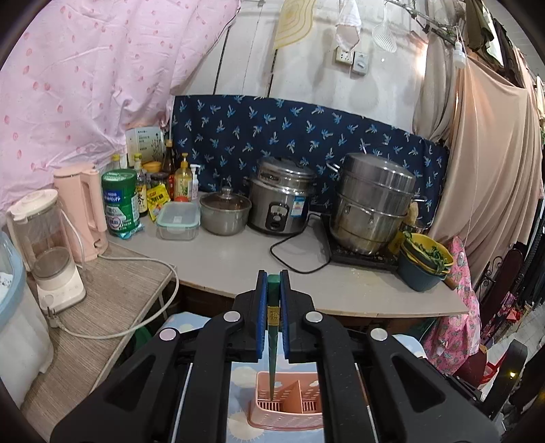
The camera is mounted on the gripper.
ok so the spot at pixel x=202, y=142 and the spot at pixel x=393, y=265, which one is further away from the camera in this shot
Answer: the spot at pixel x=202, y=142
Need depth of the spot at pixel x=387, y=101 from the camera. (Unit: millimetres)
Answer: 856 millimetres
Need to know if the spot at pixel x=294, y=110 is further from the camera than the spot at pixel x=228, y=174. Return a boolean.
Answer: false
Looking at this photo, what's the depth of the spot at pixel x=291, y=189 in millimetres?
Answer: 708 millimetres
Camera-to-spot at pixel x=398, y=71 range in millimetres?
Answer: 770 millimetres
